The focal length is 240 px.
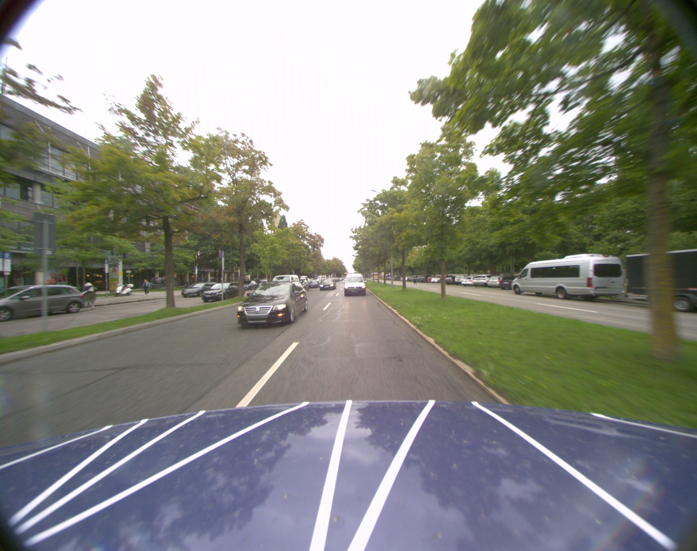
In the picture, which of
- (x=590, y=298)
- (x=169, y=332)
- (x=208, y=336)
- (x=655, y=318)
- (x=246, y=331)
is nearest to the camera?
(x=655, y=318)

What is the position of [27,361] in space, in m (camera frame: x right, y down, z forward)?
(-7.31, 1.88, 5.55)

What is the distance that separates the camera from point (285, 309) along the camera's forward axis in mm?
8075

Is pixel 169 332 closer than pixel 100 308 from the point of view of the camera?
Yes

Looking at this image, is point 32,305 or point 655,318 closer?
point 655,318

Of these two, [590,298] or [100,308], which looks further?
[100,308]

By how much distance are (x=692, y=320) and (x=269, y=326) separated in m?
15.0

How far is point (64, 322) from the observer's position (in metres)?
11.5

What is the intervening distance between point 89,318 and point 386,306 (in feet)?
49.5

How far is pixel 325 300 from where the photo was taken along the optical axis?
1776 cm

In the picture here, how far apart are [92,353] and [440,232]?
475 inches

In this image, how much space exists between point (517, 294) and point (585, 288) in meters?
5.90

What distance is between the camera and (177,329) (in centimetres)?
893

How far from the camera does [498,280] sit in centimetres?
2957

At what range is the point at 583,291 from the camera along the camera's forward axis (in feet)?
46.6

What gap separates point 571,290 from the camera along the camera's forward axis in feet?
49.1

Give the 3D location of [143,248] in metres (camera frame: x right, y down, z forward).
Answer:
(-32.01, -4.64, 37.97)

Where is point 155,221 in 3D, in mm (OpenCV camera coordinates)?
(-8351, -2411, 10484)

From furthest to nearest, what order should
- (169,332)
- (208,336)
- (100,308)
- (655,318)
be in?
(100,308)
(169,332)
(208,336)
(655,318)

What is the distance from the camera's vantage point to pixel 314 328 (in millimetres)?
8132

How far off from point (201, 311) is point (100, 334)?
191 inches

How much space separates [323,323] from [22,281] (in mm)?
36420

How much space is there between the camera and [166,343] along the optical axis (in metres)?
6.87
